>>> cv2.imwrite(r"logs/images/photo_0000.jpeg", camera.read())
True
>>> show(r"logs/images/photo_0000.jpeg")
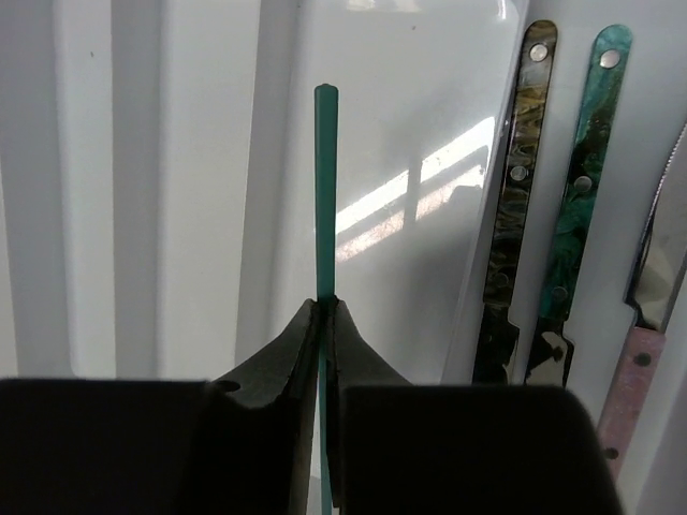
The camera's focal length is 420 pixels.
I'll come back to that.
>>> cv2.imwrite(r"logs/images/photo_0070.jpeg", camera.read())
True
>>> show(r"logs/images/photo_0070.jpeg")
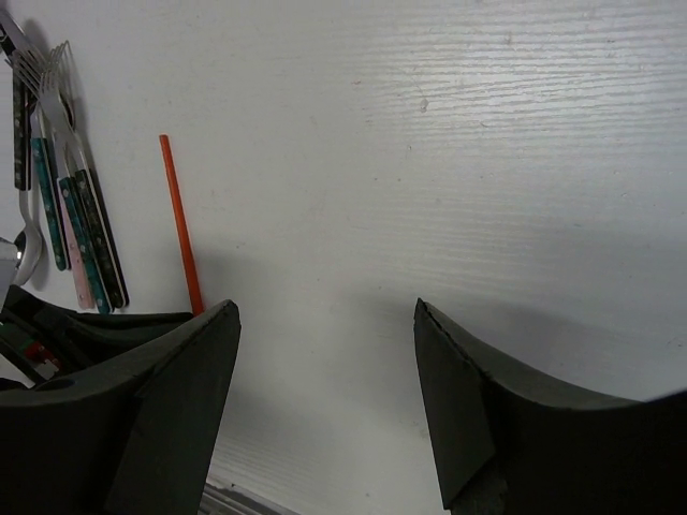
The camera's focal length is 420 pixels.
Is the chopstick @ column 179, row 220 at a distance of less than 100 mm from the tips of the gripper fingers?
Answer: No
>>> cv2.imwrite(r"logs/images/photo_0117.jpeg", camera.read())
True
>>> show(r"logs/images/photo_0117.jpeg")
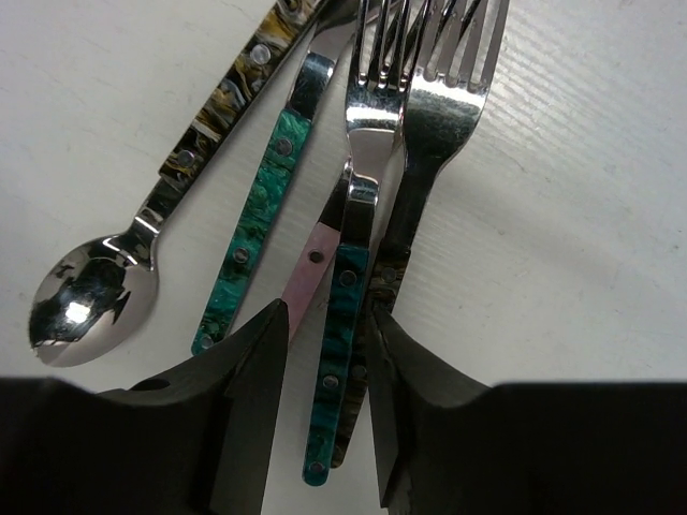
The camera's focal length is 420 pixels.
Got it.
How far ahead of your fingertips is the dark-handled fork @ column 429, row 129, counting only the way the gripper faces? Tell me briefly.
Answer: Approx. 39 mm.
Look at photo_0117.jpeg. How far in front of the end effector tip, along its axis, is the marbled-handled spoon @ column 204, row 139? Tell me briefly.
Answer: Approx. 47 mm.
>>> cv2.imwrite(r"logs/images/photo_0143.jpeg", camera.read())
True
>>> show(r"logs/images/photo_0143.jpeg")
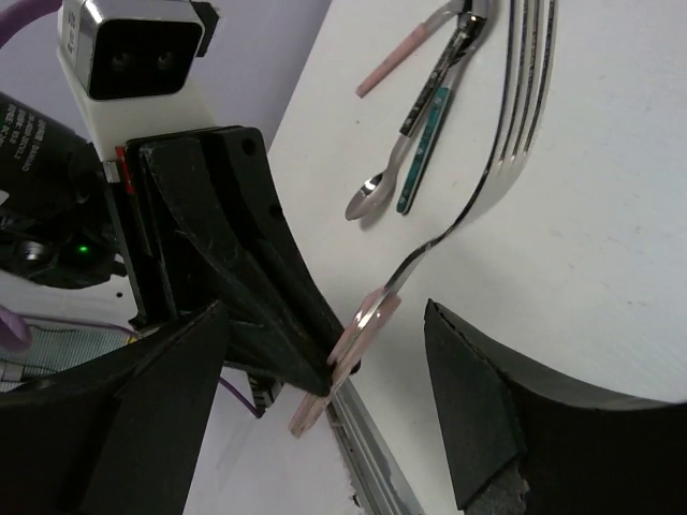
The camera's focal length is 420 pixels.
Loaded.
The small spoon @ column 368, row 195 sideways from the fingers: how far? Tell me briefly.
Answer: 29 mm to the right.
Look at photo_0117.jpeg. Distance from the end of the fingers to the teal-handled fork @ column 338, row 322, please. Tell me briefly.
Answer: About 16 mm straight-line.
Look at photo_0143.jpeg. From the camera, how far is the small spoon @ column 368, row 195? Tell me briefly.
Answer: The depth is 409 mm.
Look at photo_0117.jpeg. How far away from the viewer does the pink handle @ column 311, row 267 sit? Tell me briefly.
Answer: I'd estimate 165 mm.
